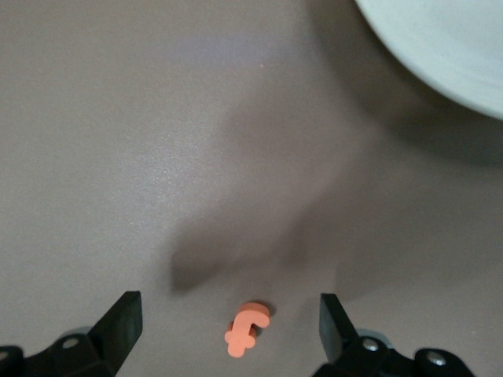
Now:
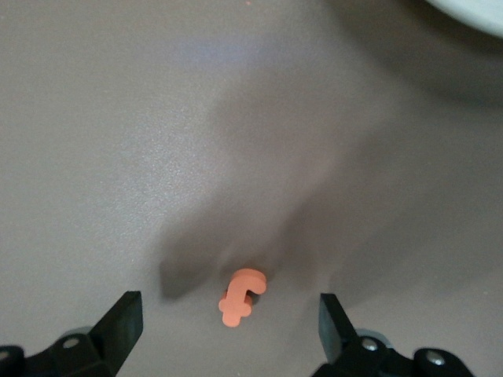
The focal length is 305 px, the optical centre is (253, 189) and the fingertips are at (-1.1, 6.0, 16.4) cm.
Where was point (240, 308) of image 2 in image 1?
[245, 340]
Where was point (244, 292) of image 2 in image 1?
[249, 325]
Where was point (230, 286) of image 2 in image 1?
[236, 319]
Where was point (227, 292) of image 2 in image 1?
[233, 324]
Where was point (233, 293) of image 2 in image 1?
[239, 326]
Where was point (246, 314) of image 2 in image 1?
[250, 346]
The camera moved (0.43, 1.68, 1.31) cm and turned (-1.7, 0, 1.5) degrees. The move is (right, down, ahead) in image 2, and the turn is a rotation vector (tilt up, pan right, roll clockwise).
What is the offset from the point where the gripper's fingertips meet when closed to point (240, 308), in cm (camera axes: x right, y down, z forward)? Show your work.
Match in image 1: (245, 340)
Lens distortion: small
Corrected for the turn = (245, 340) rotated by (1.7, 0, -1.5) degrees = (249, 329)
Parallax in y = 329 - 308 = 21 px
Pixels from centre = 329 - 189 = 140 px
Depth = (focal length · move down - pixels from centre · move ahead) / parallax = (305 · 1.68 - 140 · 1.31) / 21 = (512.4 - 183.4) / 21 = 329 / 21 = 15.7 cm
Right of the camera = (x - centre x) · depth / focal length = (240 - 253) · 15.7 / 305 = -0.7 cm
Down from the camera = (y - centre y) · depth / focal length = (308 - 189) · 15.7 / 305 = 6.1 cm
Offset = (right, down, depth) - fingertips = (-0.7, 6.1, 15.7) - (-1.1, 6.0, 16.4) = (0.4, 0.1, -0.7) cm
If I closed now, would that point be between the fingertips? yes
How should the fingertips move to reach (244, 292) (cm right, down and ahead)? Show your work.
Match in image 1: (249, 325)
Lens distortion: small
Corrected for the turn = (249, 325) rotated by (1.7, 0, -1.5) degrees = (252, 314)
Parallax in y = 314 - 292 = 22 px
Pixels from centre = 314 - 189 = 125 px
Depth = (focal length · move down - pixels from centre · move ahead) / parallax = (305 · 1.68 - 125 · 1.31) / 22 = (512.4 - 163.75) / 22 = 348.65 / 22 = 15.8 cm
Right of the camera = (x - centre x) · depth / focal length = (244 - 253) · 15.8 / 305 = -0.5 cm
Down from the camera = (y - centre y) · depth / focal length = (292 - 189) · 15.8 / 305 = 5.3 cm
Offset = (right, down, depth) - fingertips = (-0.5, 5.3, 15.8) - (-1.1, 6.0, 16.4) = (0.6, -0.7, -0.6) cm
If I closed now, would that point be between the fingertips? yes
